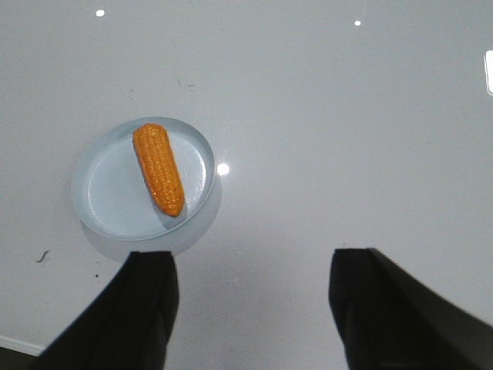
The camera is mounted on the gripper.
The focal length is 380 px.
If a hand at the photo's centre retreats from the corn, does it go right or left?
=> right
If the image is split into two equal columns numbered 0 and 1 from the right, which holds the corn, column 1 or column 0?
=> column 1
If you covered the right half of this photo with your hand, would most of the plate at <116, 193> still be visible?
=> yes
